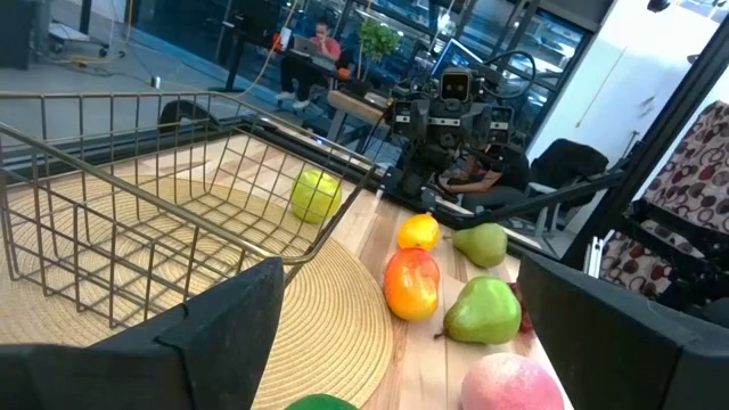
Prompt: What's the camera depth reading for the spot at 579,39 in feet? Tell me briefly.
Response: Along the camera's viewing axis, the spot at 579,39 is 11.7 feet out.

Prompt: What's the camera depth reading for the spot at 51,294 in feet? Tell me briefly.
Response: Along the camera's viewing axis, the spot at 51,294 is 0.8 feet out.

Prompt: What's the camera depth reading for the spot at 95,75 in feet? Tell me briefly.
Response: Along the camera's viewing axis, the spot at 95,75 is 8.9 feet out.

